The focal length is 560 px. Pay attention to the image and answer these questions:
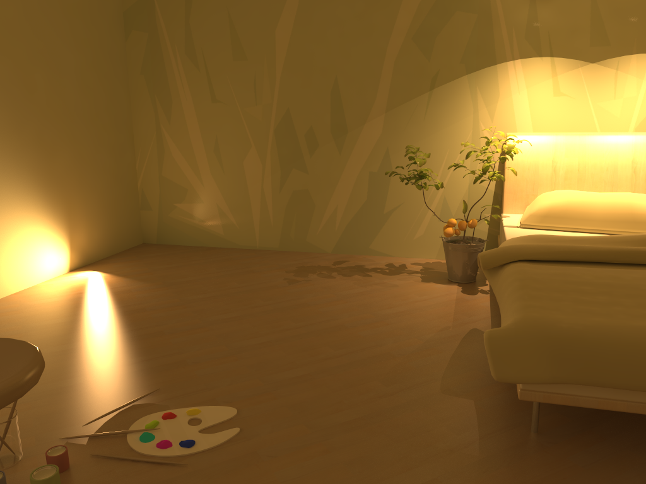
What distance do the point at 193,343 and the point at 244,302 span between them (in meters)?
0.58

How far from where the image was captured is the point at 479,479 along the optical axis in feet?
5.28

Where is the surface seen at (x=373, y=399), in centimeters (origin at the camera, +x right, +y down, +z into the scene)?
(19, 58, 206)

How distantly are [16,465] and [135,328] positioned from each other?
1.11 m

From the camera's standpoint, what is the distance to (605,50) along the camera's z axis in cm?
345

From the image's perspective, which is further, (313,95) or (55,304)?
(313,95)

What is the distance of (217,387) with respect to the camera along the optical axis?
7.12 ft

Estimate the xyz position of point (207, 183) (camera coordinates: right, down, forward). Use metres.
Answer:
(-0.90, -0.46, 4.37)

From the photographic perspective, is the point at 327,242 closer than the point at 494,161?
No

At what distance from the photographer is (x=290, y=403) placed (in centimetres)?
205

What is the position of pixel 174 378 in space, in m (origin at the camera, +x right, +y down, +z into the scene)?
(-0.60, 0.55, 2.25)

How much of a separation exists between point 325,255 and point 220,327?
152 cm

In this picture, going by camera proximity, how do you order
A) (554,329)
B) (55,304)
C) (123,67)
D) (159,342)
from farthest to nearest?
(123,67) → (55,304) → (159,342) → (554,329)

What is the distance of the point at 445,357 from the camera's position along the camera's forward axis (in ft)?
7.90

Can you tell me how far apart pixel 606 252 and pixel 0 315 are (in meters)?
2.97

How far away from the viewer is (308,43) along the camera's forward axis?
3.93 metres

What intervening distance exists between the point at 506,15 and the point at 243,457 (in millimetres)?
3131

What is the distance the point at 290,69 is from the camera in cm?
400

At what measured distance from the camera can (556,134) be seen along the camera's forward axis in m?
3.58

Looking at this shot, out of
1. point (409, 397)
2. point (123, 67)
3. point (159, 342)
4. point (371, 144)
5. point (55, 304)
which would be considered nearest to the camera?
point (409, 397)

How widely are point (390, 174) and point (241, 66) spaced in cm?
147

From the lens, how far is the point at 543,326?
1.63 meters

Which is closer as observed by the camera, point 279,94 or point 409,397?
point 409,397
